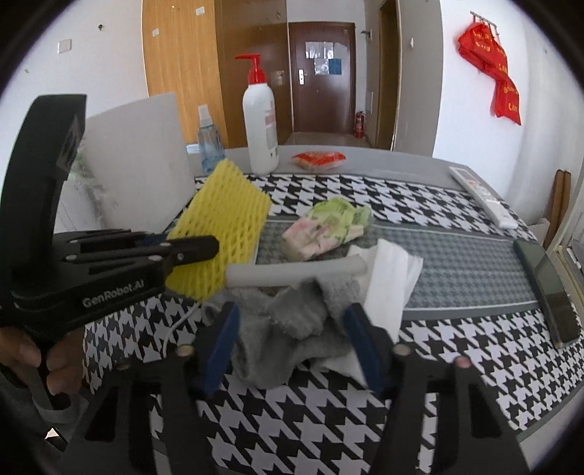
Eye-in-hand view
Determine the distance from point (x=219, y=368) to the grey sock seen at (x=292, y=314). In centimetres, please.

About 5.3 centimetres, straight-line.

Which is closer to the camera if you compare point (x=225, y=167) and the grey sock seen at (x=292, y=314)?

The grey sock seen at (x=292, y=314) is closer.

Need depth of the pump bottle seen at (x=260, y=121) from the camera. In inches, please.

About 10.9 inches from the camera.

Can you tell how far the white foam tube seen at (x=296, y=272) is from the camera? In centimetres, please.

The depth is 15.8 centimetres.

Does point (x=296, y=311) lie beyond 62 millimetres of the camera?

yes

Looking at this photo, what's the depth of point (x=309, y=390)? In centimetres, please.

Its depth is about 11.4 centimetres.

